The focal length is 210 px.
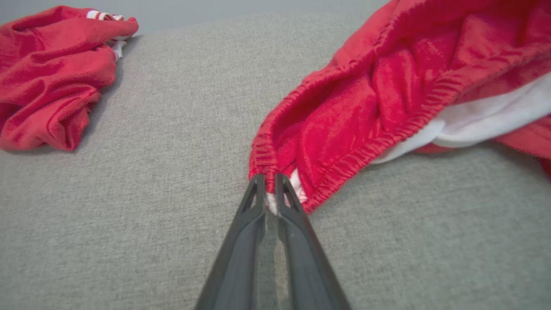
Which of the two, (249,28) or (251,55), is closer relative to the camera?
(251,55)

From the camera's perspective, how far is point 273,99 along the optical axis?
16.0cm

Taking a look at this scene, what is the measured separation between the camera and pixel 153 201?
0.124 m

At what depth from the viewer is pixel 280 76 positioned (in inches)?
6.94

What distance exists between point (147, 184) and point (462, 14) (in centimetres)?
21.6

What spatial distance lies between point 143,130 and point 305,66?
0.458ft

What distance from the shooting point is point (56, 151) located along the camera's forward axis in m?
0.158

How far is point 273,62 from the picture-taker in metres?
0.189

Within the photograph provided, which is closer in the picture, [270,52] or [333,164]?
[333,164]

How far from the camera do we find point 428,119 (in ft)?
0.349

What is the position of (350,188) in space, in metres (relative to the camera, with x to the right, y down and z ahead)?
(0.041, 0.013, 0.116)

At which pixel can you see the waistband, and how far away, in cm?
[374,147], 10.9 cm

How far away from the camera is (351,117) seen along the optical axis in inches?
4.62

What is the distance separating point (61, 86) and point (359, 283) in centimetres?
23.9

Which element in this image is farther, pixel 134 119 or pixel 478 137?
pixel 134 119

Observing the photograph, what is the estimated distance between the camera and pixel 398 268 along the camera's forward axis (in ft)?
0.316

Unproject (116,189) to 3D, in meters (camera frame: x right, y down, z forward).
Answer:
(-0.101, 0.016, 0.132)
